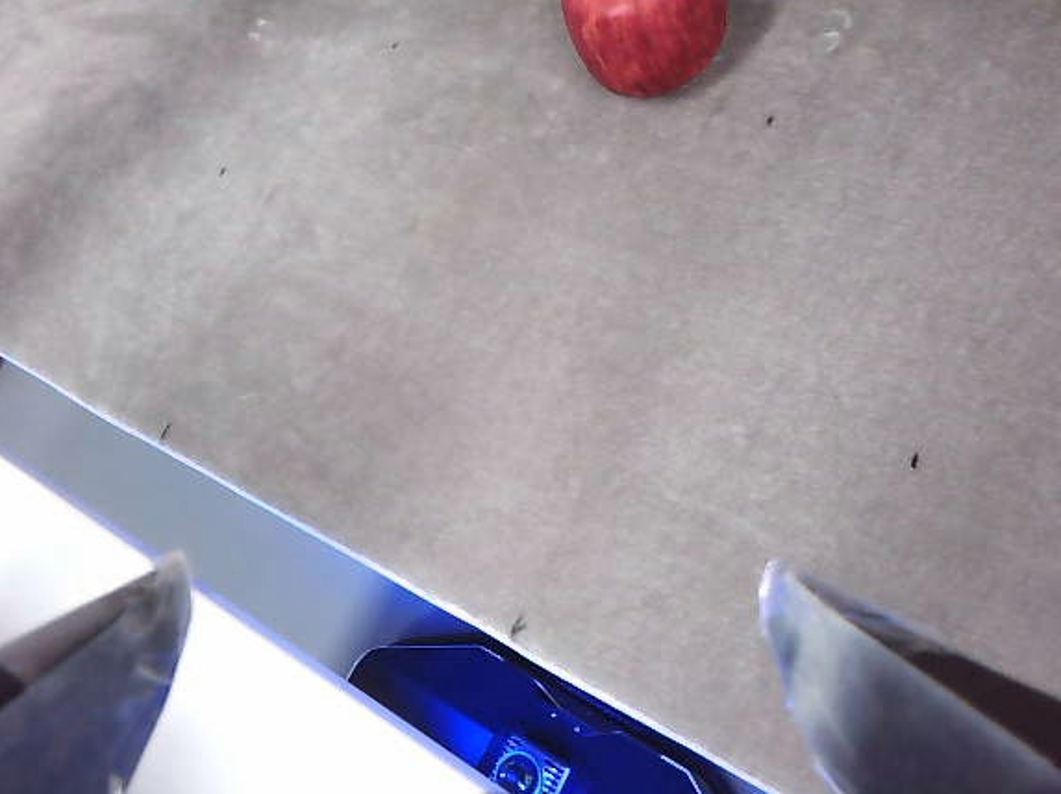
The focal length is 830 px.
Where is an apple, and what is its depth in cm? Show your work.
Position in the image: (643, 30)
Edges: (571, 39), (723, 39)
Apparent size = 723 - 571 = 152 px
Real size ≈ 6.7 cm
Distance = focal length · real size / apparent size = 830 · 6.7 / 152 = 36.6 cm
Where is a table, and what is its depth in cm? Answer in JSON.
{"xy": [430, 315], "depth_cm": 40.6}
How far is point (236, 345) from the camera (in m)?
0.442
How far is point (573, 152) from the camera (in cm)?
40.8
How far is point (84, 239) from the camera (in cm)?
51.0
